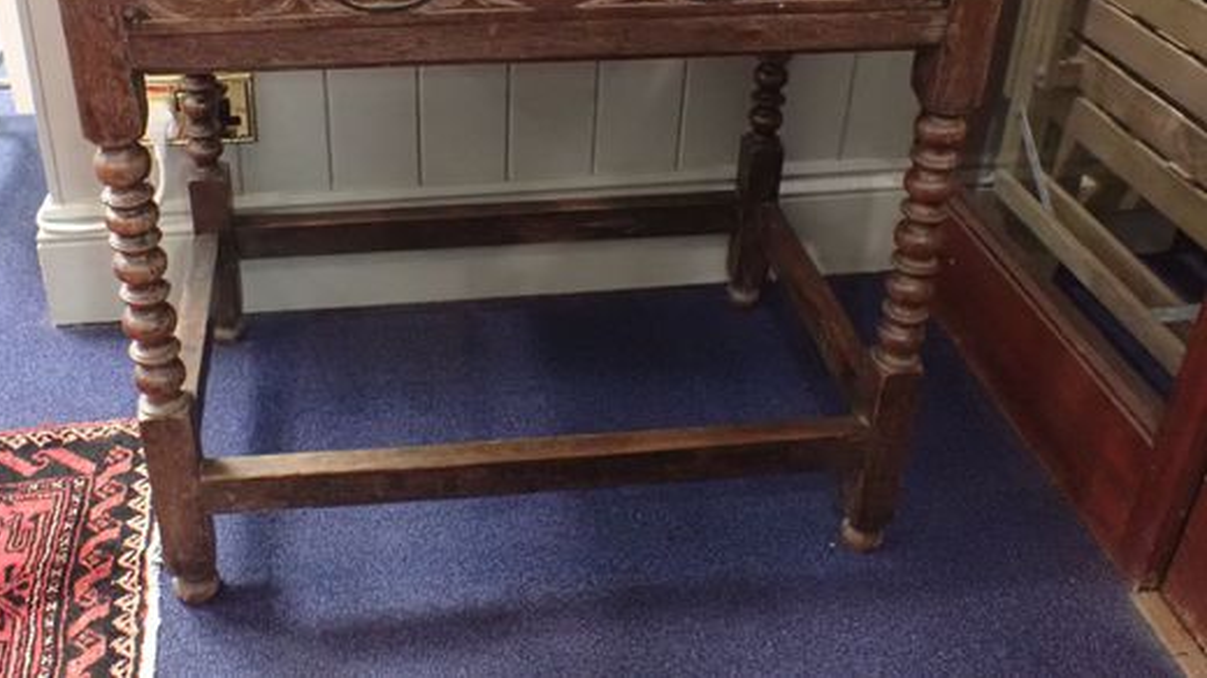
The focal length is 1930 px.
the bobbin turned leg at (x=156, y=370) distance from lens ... 1.6 m
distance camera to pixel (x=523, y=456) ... 1.6 m
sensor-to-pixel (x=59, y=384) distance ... 1.9 m
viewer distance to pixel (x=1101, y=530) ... 1.7 m
